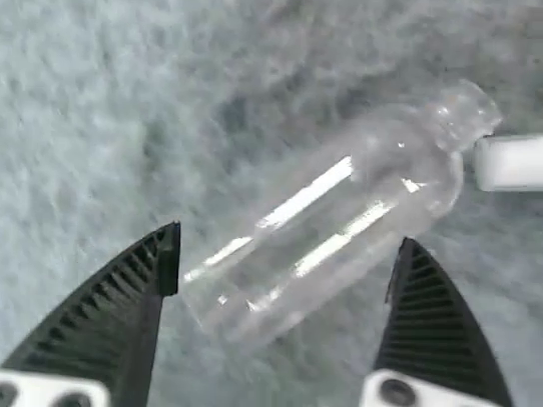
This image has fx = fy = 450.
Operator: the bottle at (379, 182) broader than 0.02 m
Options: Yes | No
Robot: Yes
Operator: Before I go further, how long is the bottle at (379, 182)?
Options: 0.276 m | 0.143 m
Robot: 0.143 m
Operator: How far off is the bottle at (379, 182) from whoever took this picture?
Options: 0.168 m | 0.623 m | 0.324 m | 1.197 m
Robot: 0.168 m
